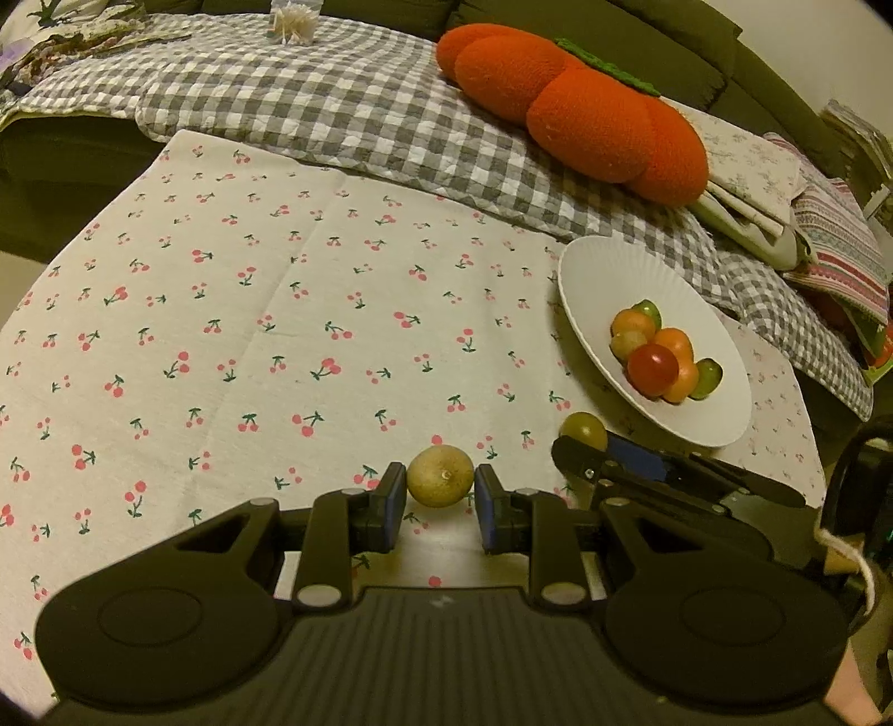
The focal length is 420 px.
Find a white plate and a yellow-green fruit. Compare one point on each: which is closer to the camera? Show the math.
White plate: at (606, 276), depth ≈ 34.2 cm
Yellow-green fruit: at (441, 472), depth ≈ 15.4 cm
Compare the depths: 15.4 < 34.2
Closer: yellow-green fruit
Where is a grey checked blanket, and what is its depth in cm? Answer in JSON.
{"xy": [364, 99], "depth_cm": 33.2}
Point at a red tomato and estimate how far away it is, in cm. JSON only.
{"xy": [652, 366], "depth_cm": 26.0}
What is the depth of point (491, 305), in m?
0.301
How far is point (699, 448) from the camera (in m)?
0.292
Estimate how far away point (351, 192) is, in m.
0.334
